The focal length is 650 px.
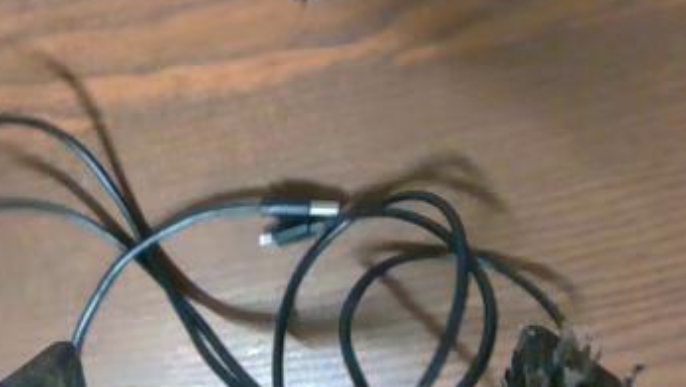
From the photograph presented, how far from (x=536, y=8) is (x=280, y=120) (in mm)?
126

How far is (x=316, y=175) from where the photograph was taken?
297 millimetres

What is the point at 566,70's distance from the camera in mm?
292

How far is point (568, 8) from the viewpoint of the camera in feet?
0.96

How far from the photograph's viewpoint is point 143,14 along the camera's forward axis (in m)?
0.31

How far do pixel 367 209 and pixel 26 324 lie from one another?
0.18 m

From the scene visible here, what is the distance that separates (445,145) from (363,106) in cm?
4.1

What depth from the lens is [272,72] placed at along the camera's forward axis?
302 mm

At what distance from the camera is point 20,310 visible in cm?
30.5

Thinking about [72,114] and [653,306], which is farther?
[72,114]

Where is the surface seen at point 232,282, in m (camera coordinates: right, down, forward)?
(-0.052, 0.041, 0.298)

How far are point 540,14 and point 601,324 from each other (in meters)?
0.14

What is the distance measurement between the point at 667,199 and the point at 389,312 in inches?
5.00

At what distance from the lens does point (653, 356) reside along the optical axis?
28.3 cm

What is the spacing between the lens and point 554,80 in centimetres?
29.2

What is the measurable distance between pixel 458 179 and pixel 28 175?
0.21m

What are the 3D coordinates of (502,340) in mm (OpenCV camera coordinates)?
(68, 63, 288)

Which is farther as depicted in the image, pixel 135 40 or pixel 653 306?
pixel 135 40

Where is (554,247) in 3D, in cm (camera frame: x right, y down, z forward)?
(9.0, 2.3, 28.8)

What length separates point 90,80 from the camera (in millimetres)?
308
